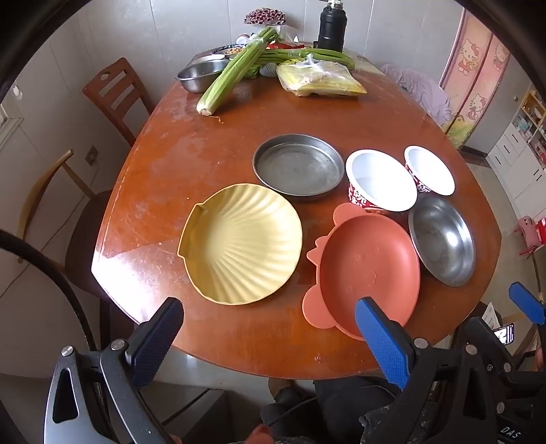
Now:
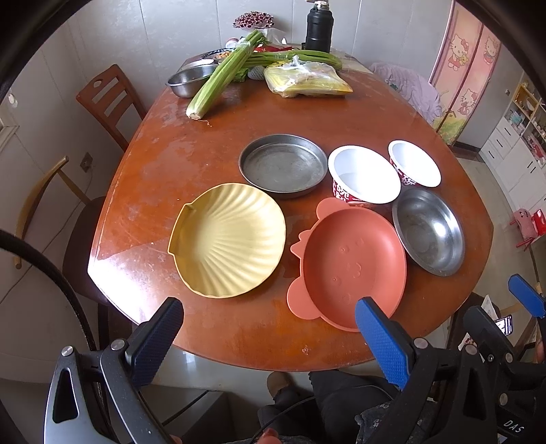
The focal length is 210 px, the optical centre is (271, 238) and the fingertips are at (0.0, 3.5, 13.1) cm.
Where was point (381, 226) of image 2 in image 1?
[397, 234]
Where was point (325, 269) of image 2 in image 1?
[341, 277]
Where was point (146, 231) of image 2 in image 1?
[154, 231]
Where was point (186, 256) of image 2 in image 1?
[197, 260]
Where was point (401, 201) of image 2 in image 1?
[417, 209]
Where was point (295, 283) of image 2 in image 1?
[311, 292]
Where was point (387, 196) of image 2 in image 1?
[404, 204]
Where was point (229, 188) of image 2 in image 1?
[243, 188]
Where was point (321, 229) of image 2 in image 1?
[338, 236]
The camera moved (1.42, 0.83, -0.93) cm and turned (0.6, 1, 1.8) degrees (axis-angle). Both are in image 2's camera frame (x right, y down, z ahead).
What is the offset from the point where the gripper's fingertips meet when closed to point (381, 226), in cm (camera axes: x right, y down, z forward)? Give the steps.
Same point in image 1: (397, 234)
Lens distortion: too large to triangulate
Depth by eye ≈ 24.9 cm
Right of the camera ≈ 14.5 cm
Down from the camera ≈ -1.6 cm
From the fingertips = (right, down, depth) - fingertips = (14.5, -1.6, 24.9) - (0.0, 3.5, 13.1) = (14.5, -5.1, 11.8) cm
Between the fingers? no
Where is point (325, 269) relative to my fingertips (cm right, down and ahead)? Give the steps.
Same point in image 1: (341, 277)
Lens distortion: too large to triangulate
Depth by eye ≈ 24.4 cm
Right of the camera ≈ 6.5 cm
Down from the camera ≈ 3.7 cm
From the fingertips = (right, down, depth) - fingertips = (6.5, 3.7, 24.4) - (0.0, 3.5, 13.1) = (6.5, 0.2, 11.3) cm
Between the fingers? no
